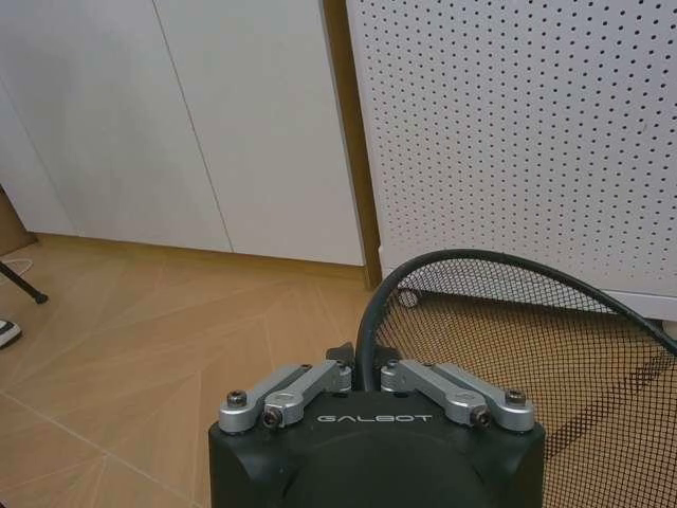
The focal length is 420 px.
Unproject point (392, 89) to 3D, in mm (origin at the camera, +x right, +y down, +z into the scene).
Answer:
(89, -277, 671)

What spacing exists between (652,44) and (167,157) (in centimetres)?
98.8

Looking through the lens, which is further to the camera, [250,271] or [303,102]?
[250,271]

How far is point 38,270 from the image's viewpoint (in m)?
1.496

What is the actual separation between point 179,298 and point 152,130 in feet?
1.423

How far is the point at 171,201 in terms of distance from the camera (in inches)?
44.67

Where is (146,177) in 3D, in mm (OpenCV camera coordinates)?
(-524, -229, 1138)

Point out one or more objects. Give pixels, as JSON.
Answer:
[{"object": "trash bin", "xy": [508, 339]}]

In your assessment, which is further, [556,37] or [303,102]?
[303,102]

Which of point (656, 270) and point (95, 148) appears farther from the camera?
point (95, 148)

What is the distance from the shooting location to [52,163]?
134.1cm

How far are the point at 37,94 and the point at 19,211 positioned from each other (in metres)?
0.655

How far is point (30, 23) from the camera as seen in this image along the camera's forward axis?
1066mm

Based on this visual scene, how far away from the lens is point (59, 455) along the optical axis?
2.253 ft

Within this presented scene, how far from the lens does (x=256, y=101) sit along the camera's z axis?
84.7cm

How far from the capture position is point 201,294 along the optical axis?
1105mm

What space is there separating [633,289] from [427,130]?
40.4cm

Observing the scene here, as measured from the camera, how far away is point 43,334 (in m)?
1.068
